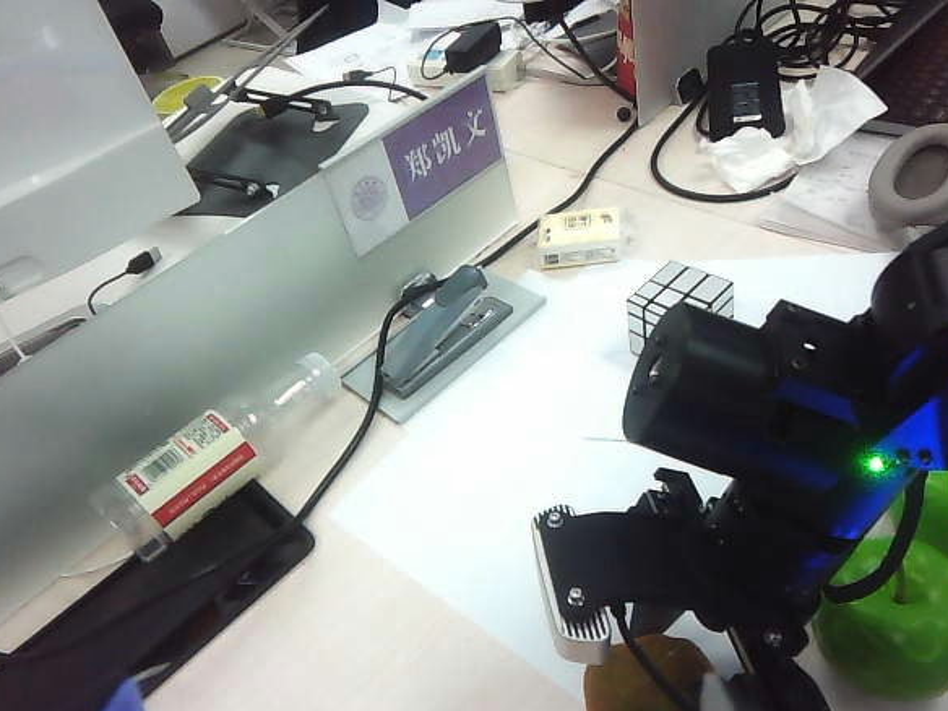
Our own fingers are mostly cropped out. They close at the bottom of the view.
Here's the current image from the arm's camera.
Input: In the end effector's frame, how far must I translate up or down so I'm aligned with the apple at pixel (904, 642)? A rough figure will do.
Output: Move 0.20 m down.
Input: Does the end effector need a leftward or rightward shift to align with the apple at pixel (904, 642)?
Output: It's right for the apple at pixel (904, 642).
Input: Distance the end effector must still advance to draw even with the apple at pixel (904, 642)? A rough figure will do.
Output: Something like 0.19 m.
